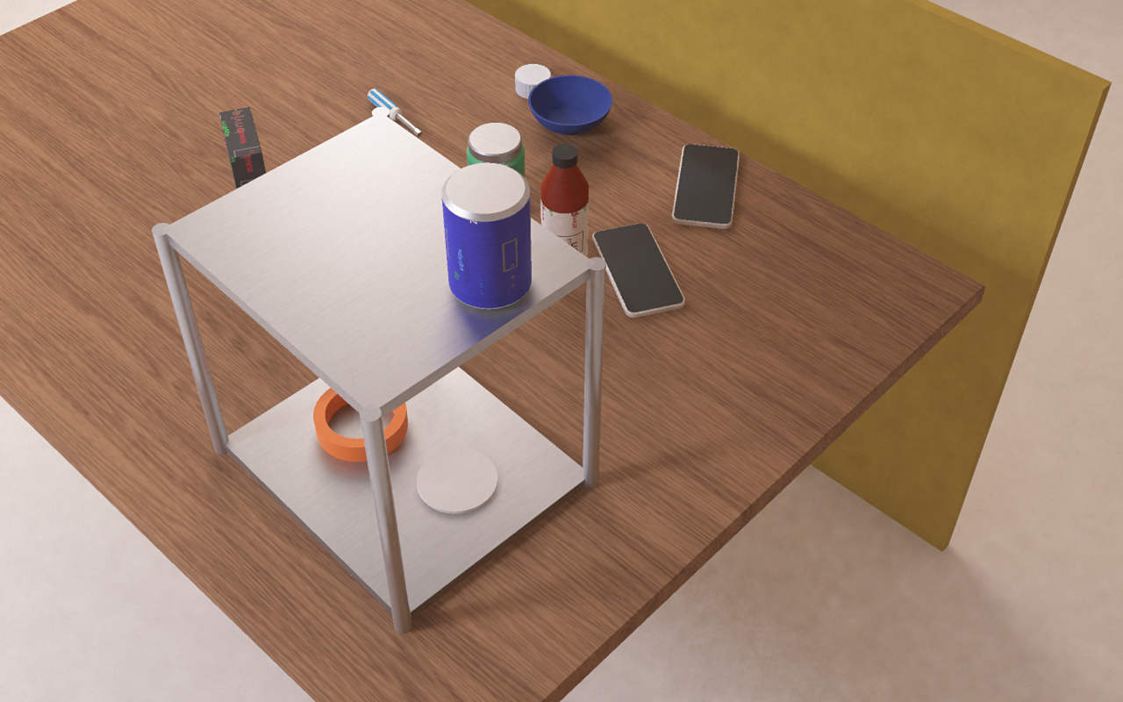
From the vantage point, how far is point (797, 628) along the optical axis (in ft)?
7.097

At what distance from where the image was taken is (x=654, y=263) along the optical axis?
1.699m

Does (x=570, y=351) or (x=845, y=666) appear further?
(x=845, y=666)

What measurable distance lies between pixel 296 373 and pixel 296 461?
5.63 inches

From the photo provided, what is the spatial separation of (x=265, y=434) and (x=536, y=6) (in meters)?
1.031

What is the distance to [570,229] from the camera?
1.638 m

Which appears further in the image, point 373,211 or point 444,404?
point 444,404

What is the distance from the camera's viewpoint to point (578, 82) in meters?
1.922

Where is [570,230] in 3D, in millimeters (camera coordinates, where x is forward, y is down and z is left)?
(1639, -144, -11)

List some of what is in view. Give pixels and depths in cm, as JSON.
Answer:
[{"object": "bottle", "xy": [566, 198], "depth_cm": 160.5}, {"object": "cap", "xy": [530, 78], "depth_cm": 193.8}]

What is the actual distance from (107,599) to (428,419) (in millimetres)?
954

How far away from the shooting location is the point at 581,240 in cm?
166.1

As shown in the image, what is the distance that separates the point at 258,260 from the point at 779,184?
0.816 metres

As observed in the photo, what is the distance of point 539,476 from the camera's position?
146.2 centimetres

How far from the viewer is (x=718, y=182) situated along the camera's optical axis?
180.7 centimetres

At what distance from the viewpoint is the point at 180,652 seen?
2.133 meters

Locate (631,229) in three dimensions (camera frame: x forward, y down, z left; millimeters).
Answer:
(1743, -155, -89)

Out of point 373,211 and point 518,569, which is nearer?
point 373,211
